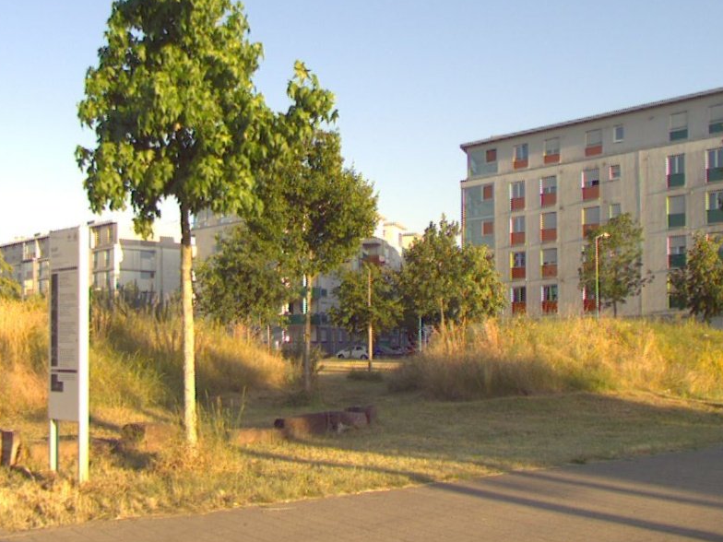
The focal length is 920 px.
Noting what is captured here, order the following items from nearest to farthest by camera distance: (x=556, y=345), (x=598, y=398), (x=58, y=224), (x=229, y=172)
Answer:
1. (x=58, y=224)
2. (x=229, y=172)
3. (x=598, y=398)
4. (x=556, y=345)

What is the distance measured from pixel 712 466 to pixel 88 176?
665cm

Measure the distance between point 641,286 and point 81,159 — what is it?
66.9m

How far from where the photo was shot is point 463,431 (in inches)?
486

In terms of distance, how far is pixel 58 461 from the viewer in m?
8.54

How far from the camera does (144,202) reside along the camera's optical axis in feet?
29.0

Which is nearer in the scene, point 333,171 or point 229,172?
point 229,172

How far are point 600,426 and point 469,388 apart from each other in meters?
4.84

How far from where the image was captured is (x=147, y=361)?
60.6 feet

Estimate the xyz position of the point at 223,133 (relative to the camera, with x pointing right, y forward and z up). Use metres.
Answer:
(-1.24, 8.18, 1.18)

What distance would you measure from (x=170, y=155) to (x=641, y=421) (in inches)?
347

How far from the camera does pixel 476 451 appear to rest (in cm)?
1001

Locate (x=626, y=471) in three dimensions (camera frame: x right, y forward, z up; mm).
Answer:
(2511, 9187, -1862)

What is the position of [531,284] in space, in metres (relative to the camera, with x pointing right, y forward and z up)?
(13.61, 77.68, -1.10)

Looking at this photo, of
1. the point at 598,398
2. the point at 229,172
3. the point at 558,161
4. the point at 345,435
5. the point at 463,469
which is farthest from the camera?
the point at 558,161

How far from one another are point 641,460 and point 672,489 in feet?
5.66

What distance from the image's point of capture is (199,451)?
8.45m

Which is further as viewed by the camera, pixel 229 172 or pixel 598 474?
pixel 598 474

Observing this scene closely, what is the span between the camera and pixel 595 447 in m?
10.4

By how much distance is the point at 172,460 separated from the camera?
841cm

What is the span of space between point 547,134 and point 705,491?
73.2m

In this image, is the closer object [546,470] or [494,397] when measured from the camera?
[546,470]

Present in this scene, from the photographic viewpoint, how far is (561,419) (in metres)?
14.2
